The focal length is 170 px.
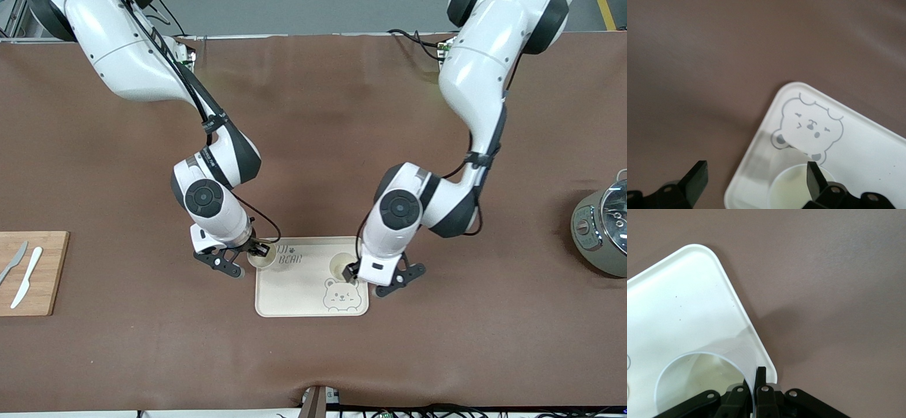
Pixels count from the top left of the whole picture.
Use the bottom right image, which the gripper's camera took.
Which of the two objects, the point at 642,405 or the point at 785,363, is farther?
the point at 642,405

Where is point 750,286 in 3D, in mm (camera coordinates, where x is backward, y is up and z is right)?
(-219, 36, -21)

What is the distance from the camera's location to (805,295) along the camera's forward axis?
21.5 cm

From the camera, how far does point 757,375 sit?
14.1 cm

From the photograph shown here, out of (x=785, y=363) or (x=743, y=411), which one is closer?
(x=743, y=411)

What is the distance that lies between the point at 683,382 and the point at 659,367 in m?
0.124

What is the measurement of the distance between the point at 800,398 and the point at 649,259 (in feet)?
0.822

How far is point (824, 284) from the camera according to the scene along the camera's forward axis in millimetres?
211

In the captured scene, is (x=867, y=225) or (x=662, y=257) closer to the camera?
(x=867, y=225)

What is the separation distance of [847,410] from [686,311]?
0.845ft

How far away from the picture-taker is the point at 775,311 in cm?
22.0

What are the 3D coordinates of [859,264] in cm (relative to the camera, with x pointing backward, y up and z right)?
(-20.5, 6.1, 11.3)

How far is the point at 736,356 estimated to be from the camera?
0.145m

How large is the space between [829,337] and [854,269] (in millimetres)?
91

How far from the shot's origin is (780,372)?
0.230 metres

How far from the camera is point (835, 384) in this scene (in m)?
0.226

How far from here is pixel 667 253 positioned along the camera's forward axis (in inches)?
8.73
